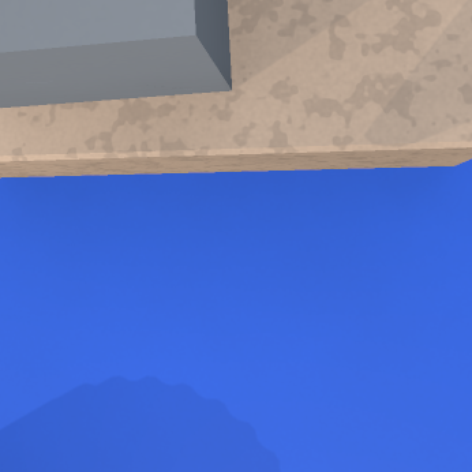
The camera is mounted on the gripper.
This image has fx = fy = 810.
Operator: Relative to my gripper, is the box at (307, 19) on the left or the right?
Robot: Right
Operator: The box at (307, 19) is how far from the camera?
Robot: Around 116 mm
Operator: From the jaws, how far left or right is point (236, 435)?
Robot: Right by 19 mm
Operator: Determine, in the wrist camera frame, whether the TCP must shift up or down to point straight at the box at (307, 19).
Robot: Up
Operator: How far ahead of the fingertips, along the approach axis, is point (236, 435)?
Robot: Around 46 mm
